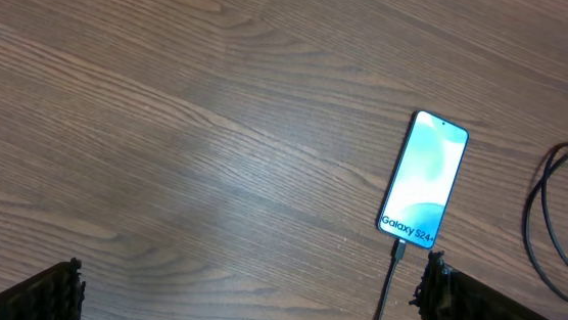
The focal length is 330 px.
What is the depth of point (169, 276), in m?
0.36
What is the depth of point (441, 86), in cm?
42.1
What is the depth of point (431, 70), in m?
0.42
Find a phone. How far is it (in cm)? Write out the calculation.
Location: (410, 219)
Opposite edges: (403, 239), (444, 120)
Size in pixels = sqrt((444 - 403)^2 + (239 - 120)^2) = 126 px
Physical size ≈ 15.5 cm
Distance from the camera = focal length * physical size / size in pixels = 330 * 15.5 / 126 = 40.6 cm
